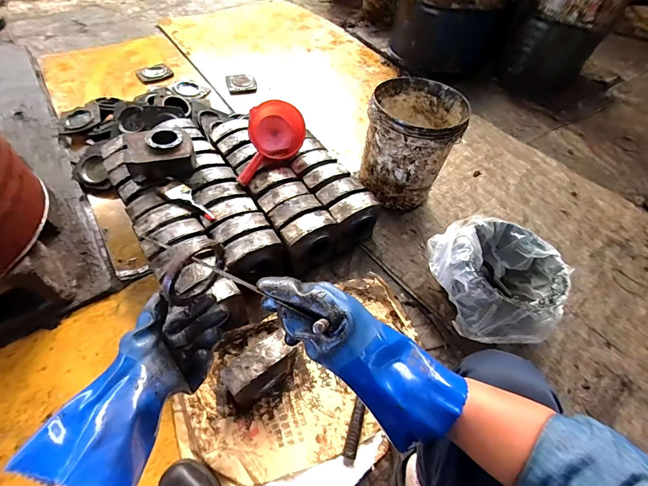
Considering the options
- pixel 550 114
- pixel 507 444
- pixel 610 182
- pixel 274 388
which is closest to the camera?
pixel 507 444

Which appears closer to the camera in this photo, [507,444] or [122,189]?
[507,444]

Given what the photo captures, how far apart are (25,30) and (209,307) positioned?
7.345 ft

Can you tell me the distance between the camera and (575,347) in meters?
0.84

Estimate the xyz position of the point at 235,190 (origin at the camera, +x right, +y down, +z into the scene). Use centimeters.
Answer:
(-26.4, -15.8, 94.8)

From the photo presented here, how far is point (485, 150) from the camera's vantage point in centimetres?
132.1

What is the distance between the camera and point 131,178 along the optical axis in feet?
2.97

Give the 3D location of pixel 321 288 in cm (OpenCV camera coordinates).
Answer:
(-0.3, 5.1, 35.0)

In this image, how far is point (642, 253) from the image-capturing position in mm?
937

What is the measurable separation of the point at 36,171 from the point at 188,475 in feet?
3.67

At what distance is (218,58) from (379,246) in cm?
130.5

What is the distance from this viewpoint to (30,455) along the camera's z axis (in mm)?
282

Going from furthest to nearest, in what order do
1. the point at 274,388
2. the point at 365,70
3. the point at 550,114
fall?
the point at 365,70, the point at 550,114, the point at 274,388

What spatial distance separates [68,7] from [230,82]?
51.23 inches

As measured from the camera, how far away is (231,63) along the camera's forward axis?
1574 millimetres

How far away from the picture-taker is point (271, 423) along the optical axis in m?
0.74

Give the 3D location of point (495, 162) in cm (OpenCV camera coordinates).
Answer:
(69.0, -32.6, 127.3)

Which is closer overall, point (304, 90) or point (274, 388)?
point (274, 388)

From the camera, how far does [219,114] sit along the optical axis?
1.27 metres

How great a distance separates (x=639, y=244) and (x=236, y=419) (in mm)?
1252

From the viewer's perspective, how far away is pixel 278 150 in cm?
103.7

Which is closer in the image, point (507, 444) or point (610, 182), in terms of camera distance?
point (507, 444)

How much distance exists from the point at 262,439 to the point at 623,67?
2.18m
